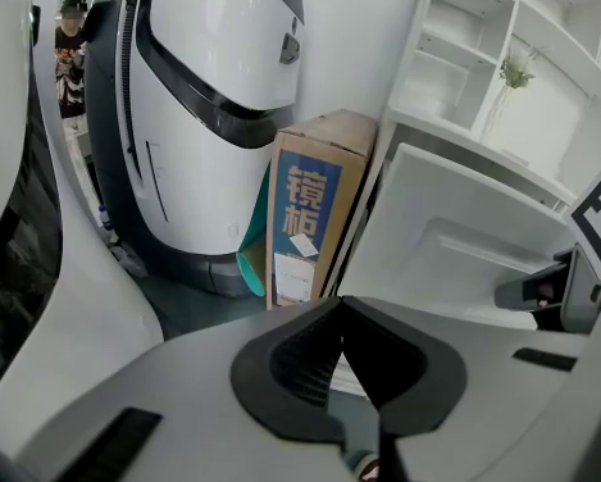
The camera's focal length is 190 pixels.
Depth reading at point [437, 236], in centimetres? A rough figure will do. Say it as you would aloud.
=> Fifteen centimetres.
Quick one: depth of point [418, 36], in centimetres? A rough figure will do. Say it as you would aloud.
=> Twenty-nine centimetres.
Please tell me the depth of point [278, 28] as seen from the camera. In centimetres, please. A rough figure will do. Say it as you would aloud.
=> Thirty centimetres.
Of point [374, 319] and point [451, 178], which sits deeper in the scene?
=> Point [451, 178].
Distance of point [281, 251] from camera < 74 centimetres?
=> Yes.
